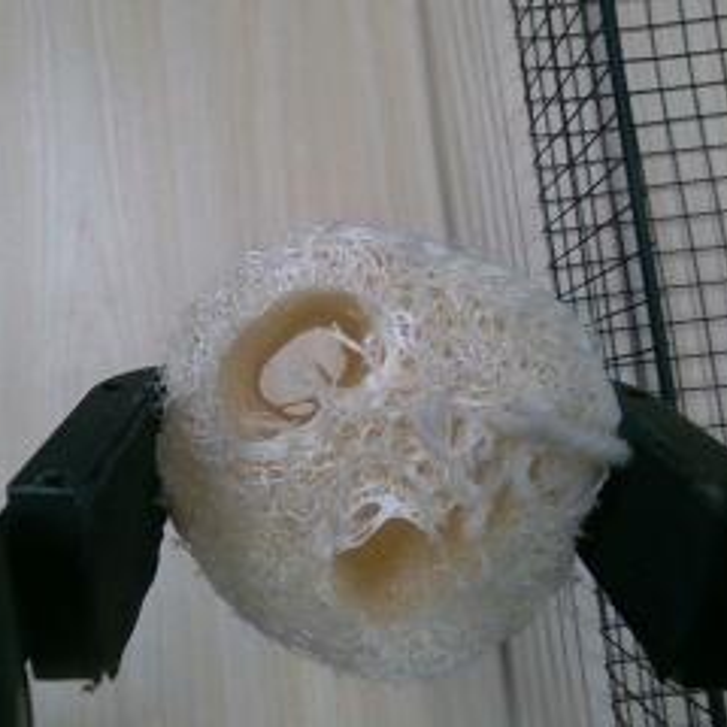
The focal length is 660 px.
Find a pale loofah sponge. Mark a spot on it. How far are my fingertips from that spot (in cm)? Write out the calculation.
Where the fingertips would meet: pixel (350, 401), depth ≈ 11.2 cm
Pale loofah sponge: pixel (392, 446), depth ≈ 7.9 cm
Forward = object depth − fingertip depth = 7.9 − 11.2 = -3.3 cm
Right of the fingertips ≈ 0.2 cm
Down from the fingertips ≈ 0.4 cm
Total distance = √(forward² + right² + down²) = √((-3.3)² + 0.2² + 0.4²) = 3.3 cm
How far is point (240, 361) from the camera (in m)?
0.086
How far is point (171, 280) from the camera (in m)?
0.254
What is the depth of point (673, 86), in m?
0.254
